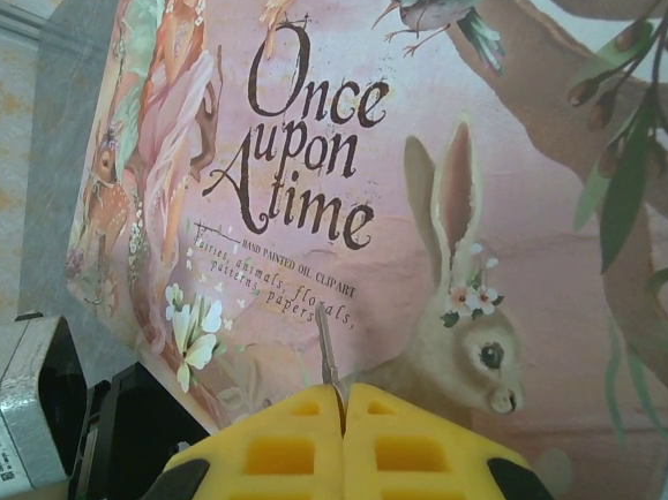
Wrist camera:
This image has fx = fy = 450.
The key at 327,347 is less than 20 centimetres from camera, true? Yes.
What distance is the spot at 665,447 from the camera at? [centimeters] 6.2 centimetres.
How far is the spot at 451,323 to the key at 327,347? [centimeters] 3.3 centimetres.
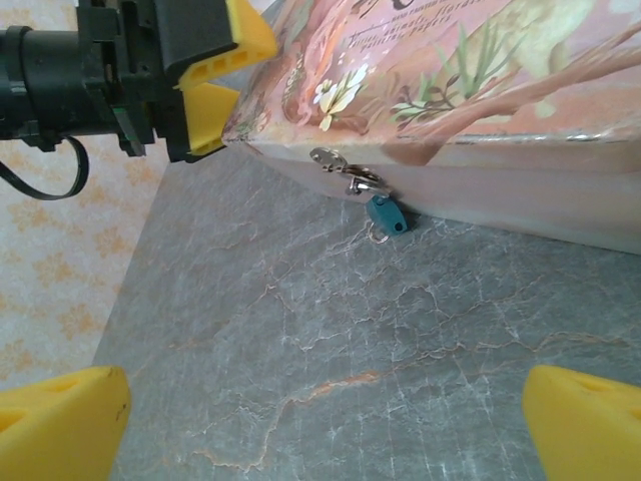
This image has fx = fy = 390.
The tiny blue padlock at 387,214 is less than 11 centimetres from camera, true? No.
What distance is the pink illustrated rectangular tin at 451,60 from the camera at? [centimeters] 12.5 centimetres.
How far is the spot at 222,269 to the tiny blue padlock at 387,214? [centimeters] 22.7 centimetres.
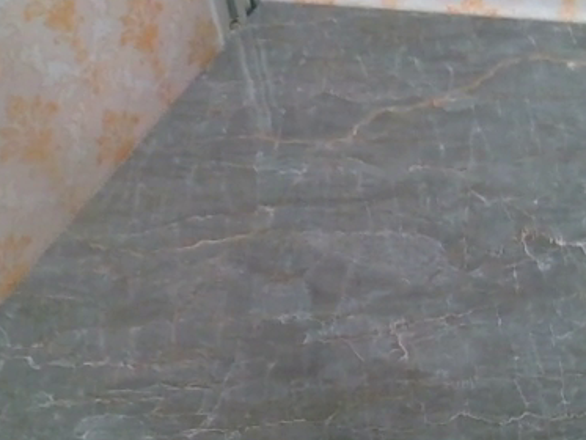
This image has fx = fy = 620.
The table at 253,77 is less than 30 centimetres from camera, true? No.
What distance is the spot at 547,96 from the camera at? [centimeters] 40.7 centimetres.
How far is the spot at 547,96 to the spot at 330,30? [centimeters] 18.4 centimetres.
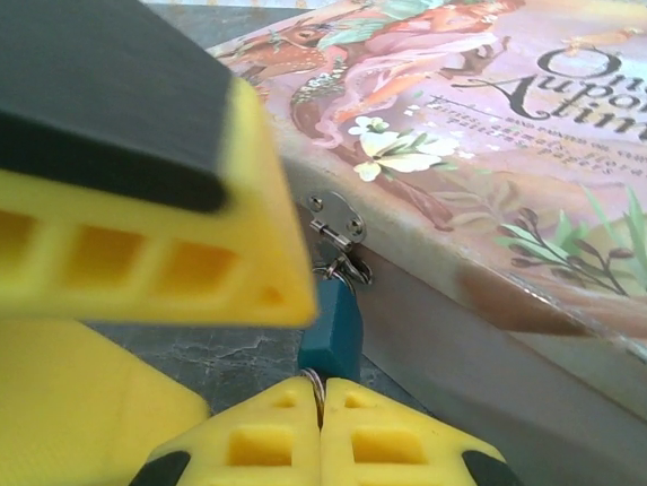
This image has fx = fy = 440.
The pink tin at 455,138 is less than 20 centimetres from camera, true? Yes.
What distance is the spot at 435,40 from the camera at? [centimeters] 18.5 centimetres.
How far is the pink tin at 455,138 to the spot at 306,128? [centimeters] 4.7 centimetres.
